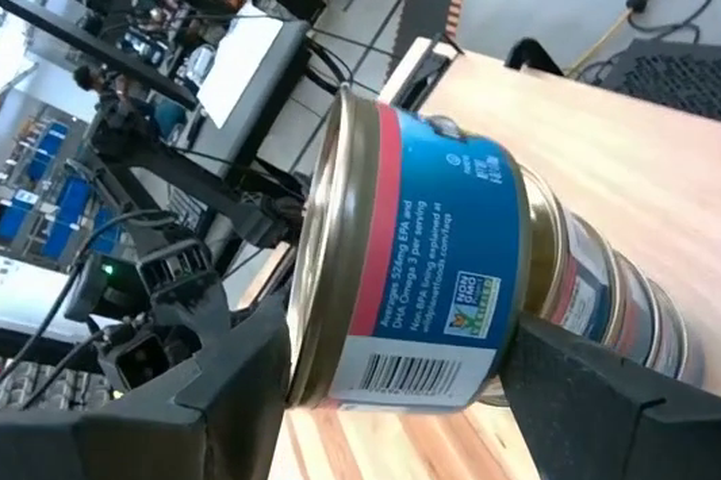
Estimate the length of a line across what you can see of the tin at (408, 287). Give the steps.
Real span ≈ 7.1 cm
Edges: (389, 408), (436, 117)
Span in the image = √((436 − 389)² + (408 − 117)²) = 295 px
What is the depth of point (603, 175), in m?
0.457
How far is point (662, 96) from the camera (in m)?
1.023
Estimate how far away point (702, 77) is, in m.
0.952
